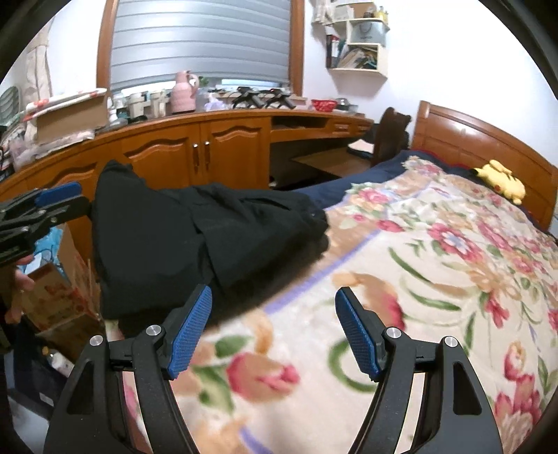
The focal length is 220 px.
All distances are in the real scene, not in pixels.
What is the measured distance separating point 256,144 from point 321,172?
393mm

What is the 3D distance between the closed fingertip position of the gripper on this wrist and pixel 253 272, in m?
0.158

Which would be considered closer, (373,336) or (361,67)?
(373,336)

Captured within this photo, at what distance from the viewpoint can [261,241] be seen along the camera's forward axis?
0.287 meters

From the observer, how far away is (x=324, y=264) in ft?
1.240

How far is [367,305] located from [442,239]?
367 millimetres

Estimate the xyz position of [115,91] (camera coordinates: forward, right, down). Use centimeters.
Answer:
(77.2, -89.9, -80.3)

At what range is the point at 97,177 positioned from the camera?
0.584 meters

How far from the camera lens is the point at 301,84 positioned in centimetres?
144.6

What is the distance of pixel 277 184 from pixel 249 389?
1.271m

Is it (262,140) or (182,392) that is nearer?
(182,392)

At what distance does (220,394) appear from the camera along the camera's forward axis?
0.178 metres

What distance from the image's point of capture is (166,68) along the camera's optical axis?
2.927 feet

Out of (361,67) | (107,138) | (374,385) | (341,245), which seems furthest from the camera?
(361,67)

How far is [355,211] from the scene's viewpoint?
0.553 m

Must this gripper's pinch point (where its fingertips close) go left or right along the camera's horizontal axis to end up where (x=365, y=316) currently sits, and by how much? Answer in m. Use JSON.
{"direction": "right", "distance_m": 0.039}

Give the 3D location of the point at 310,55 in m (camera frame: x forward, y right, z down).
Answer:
(1.347, 0.314, -1.503)

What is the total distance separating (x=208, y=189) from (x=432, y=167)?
138.8cm

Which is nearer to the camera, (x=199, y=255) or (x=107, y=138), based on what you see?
(x=199, y=255)

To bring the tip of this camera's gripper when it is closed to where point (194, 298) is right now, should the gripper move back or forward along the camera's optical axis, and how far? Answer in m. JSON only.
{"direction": "back", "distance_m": 0.032}

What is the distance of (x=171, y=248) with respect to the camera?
0.231 m

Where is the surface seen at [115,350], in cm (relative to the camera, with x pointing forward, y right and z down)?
(6.0, -6.5, 4.8)

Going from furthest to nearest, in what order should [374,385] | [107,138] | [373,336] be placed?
[107,138] → [374,385] → [373,336]

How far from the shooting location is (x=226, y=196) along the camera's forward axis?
1.090 ft

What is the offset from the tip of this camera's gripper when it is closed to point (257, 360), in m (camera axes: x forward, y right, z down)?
(0.093, -0.020, 0.114)

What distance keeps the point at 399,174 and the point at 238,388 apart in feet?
3.533

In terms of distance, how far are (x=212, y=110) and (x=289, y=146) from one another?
53.8 cm
